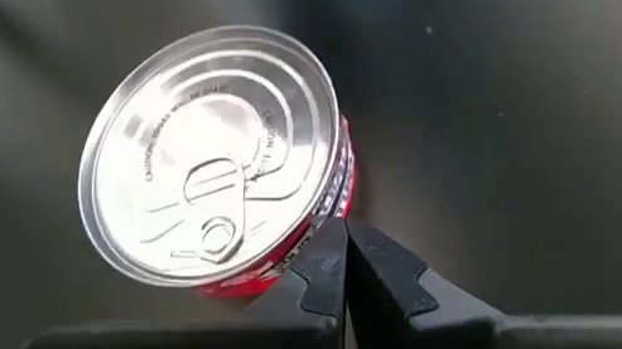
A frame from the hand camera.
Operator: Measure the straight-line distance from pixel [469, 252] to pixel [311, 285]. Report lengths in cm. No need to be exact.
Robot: 7
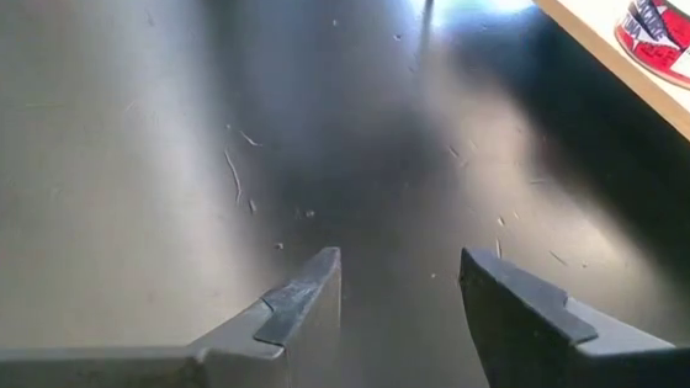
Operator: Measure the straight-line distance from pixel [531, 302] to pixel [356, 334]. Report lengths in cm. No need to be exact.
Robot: 10
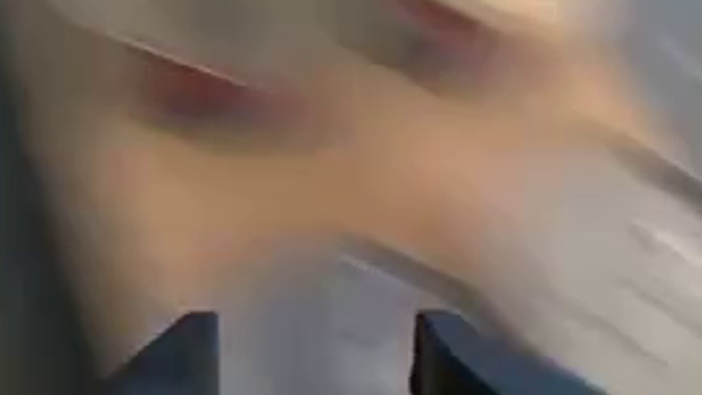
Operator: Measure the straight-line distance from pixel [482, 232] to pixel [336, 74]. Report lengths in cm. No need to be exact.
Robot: 7
